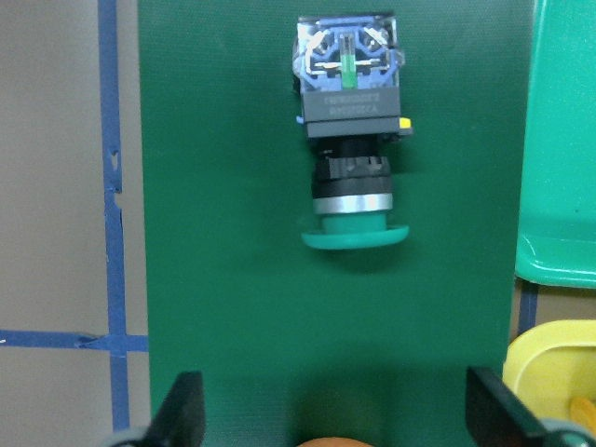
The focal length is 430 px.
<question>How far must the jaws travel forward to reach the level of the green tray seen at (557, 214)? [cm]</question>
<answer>The green tray seen at (557, 214): 8.5 cm.</answer>
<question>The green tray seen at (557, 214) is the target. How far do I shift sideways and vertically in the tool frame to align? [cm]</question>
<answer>Move the gripper 13.1 cm right and 5.6 cm up.</answer>
